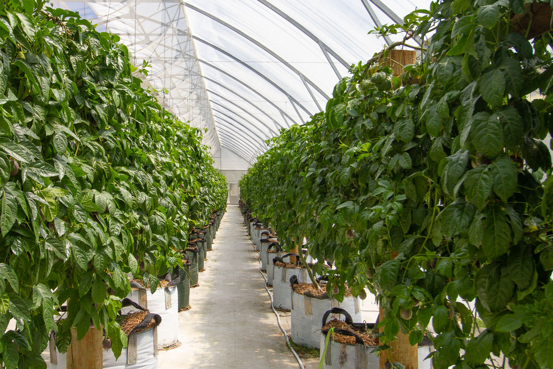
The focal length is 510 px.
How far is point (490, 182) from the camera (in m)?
1.150
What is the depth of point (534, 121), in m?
1.180
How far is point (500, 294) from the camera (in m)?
1.161
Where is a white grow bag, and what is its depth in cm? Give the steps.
Location: (314, 315)
Edges: (291, 325), (357, 300)
Apparent size = √((357 - 291)² + (325 - 300)²) = 71 px
Physical size ≈ 47.3 cm
Depth = focal length × physical size / apparent size = 510 × 47.3 / 71 = 339.8 cm
